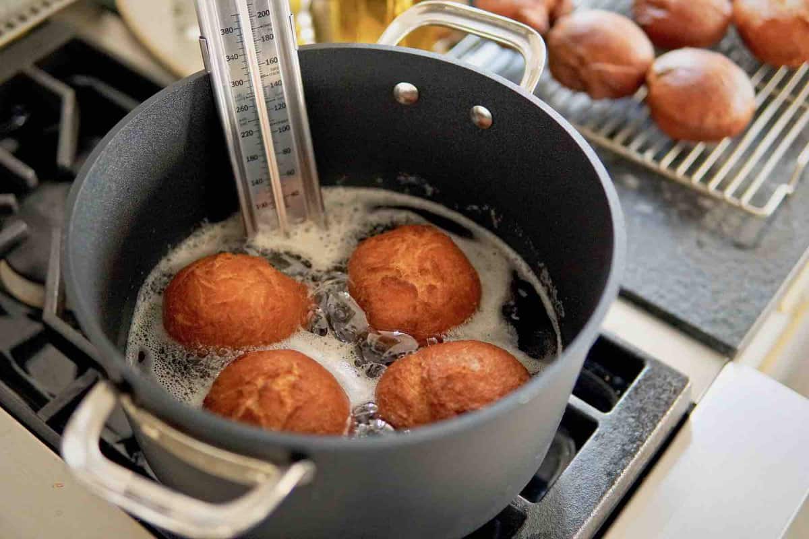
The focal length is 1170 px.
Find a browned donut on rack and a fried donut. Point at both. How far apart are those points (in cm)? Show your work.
Browned donut on rack: at (699, 96), depth ≈ 75.6 cm
Fried donut: at (445, 382), depth ≈ 57.8 cm
Difference in the image plane ≈ 23.9 cm
Depth difference = 75.6 - 57.8 = 17.8 cm
Distance = √(difference in the image plane² + depth difference²) = √(23.9² + 17.8²) = 29.8 cm
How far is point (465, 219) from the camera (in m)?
0.717
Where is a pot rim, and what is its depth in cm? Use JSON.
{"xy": [337, 444], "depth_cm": 46.9}
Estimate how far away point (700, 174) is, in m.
0.765
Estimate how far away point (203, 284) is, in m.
0.624
